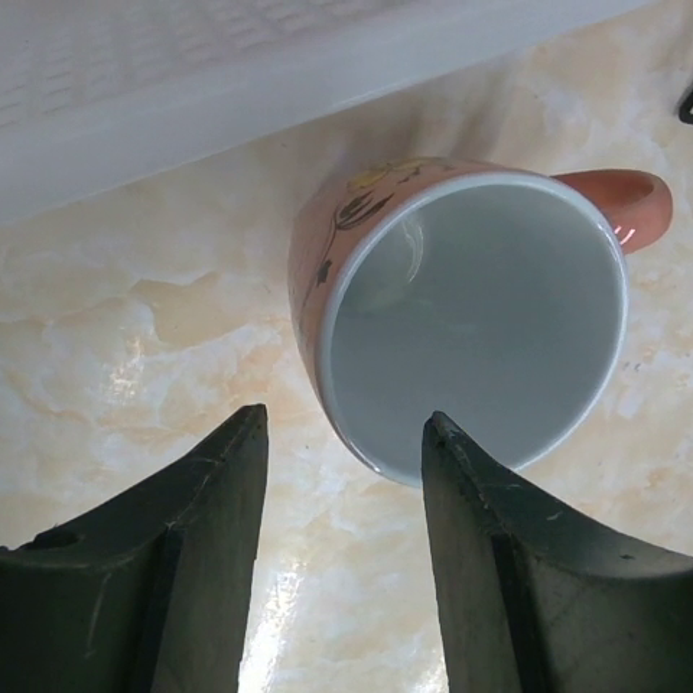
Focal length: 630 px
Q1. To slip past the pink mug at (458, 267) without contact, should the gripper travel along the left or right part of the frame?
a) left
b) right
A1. a

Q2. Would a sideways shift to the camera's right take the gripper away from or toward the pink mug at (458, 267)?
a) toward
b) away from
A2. a

